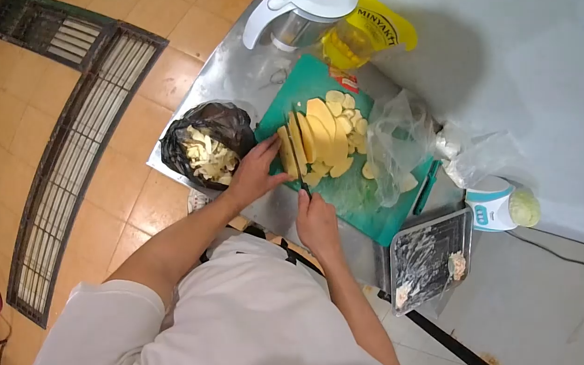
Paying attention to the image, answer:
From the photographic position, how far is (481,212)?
0.762 metres

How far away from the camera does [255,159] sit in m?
0.559

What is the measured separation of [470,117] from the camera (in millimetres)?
618

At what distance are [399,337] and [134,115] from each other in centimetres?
227.1

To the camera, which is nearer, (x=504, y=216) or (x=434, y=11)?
(x=434, y=11)

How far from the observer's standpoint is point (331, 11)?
1.319 feet

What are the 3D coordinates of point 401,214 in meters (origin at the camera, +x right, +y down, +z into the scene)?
(0.295, 0.077, 0.729)

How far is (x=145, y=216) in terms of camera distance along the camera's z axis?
1.329 meters

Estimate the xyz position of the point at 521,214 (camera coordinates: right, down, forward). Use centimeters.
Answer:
(66.8, 6.2, 62.9)

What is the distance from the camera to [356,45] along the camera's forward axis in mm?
588

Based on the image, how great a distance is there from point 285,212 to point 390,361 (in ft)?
1.450

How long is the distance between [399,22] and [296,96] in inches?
11.43

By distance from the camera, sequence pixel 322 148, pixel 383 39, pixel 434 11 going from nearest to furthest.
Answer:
pixel 434 11
pixel 383 39
pixel 322 148

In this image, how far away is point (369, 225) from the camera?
701mm

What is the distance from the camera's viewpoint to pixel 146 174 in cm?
130.6

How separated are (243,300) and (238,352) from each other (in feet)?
0.375

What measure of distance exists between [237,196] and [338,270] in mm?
227

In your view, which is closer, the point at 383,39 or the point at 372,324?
the point at 372,324

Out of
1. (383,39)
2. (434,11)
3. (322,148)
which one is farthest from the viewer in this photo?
(322,148)

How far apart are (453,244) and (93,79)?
5.939 feet

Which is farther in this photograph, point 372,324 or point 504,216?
point 504,216

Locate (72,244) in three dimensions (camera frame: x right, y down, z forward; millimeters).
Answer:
(-1149, 297, 1159)

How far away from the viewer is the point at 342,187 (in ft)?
2.228
